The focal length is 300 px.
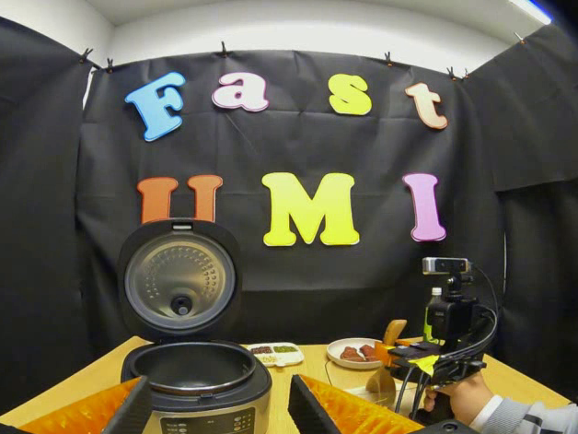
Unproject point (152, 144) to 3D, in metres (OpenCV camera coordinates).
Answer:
(-0.519, -0.342, 1.037)

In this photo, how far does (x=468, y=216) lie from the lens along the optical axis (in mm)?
1092

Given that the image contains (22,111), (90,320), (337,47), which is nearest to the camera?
(22,111)

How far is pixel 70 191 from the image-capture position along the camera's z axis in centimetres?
87.0

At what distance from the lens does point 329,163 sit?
110.9cm

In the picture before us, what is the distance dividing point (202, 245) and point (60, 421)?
422mm

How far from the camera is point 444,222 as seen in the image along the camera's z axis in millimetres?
1078

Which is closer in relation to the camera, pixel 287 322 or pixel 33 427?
pixel 33 427

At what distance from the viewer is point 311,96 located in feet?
3.735

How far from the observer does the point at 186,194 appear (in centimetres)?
102.2

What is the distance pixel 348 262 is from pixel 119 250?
835 millimetres

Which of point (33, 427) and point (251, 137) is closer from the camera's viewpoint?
point (33, 427)

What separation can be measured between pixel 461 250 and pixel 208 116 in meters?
1.186

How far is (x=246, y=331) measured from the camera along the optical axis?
3.119 feet

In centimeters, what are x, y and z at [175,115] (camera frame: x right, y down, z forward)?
(-43.4, -48.1, 106.3)

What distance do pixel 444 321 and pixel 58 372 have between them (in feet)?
3.767

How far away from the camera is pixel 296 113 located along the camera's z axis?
44.26 inches

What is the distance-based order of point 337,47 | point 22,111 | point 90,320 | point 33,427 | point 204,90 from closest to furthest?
point 33,427, point 22,111, point 90,320, point 204,90, point 337,47

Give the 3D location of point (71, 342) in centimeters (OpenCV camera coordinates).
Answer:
(-77.1, 50.0, 74.7)

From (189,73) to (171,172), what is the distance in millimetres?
540

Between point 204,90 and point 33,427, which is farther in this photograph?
point 204,90

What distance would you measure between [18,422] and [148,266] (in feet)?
1.411

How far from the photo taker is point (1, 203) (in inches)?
22.56
